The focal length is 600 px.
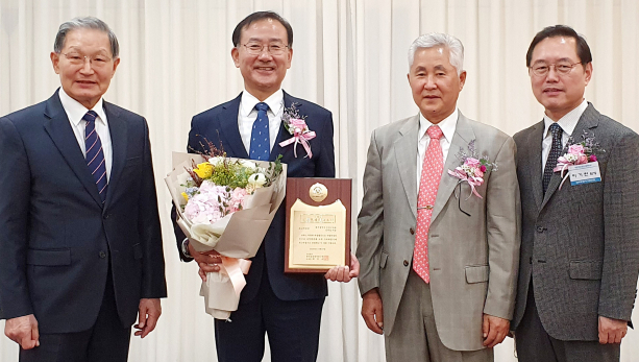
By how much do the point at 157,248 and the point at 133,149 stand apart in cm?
41

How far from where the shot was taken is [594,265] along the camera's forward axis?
221 cm

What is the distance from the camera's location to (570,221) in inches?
87.7

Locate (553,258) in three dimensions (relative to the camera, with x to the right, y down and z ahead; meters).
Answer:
(0.87, 0.29, 2.23)

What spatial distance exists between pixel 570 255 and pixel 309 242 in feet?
3.21

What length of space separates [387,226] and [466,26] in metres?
2.06

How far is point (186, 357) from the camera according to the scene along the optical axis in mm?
3939

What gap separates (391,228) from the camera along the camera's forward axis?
2.35m

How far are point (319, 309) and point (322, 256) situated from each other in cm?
28

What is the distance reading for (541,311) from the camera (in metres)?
2.22

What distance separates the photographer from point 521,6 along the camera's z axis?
3920mm

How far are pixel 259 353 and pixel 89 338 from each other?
0.63 m

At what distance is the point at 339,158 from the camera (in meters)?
3.92

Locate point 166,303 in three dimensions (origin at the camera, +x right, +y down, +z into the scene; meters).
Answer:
(-1.01, 0.80, 3.91)

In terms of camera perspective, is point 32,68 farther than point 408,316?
Yes

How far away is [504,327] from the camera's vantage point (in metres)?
2.25

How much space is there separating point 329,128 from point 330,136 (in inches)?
1.3

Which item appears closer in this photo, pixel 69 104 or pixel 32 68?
pixel 69 104

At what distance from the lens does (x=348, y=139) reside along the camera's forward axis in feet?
13.0

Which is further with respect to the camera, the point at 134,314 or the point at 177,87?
the point at 177,87

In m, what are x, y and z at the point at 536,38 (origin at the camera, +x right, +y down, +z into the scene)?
(0.89, -0.58, 2.44)
